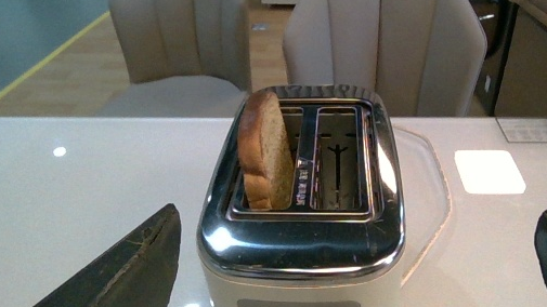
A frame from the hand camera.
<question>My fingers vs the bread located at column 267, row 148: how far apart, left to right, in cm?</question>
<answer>5.1cm left</answer>
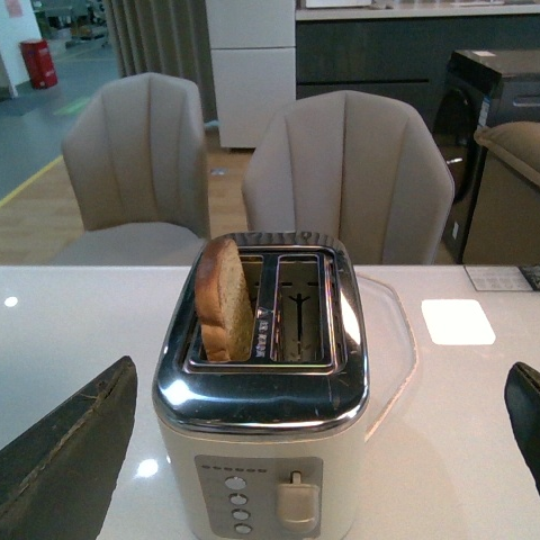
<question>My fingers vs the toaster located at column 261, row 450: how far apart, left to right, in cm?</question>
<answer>2.2cm left</answer>
